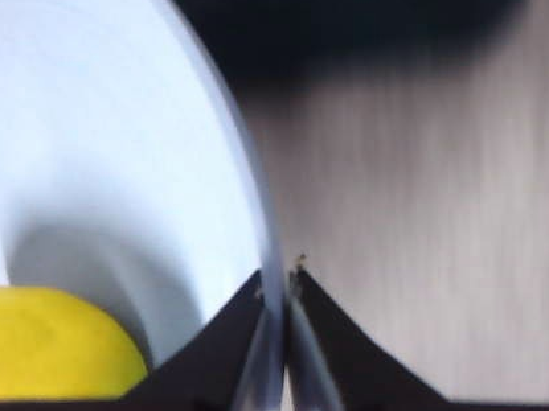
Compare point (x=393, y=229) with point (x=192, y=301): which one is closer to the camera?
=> point (x=192, y=301)
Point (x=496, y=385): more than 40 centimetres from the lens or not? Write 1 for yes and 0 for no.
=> 0
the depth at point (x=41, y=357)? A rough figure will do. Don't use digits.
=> sixteen centimetres
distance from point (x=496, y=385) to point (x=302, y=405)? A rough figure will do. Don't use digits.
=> eleven centimetres
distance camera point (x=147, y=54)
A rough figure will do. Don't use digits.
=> fifteen centimetres
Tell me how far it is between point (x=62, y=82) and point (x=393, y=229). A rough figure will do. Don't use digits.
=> twelve centimetres
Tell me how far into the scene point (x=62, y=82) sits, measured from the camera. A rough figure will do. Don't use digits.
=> seventeen centimetres
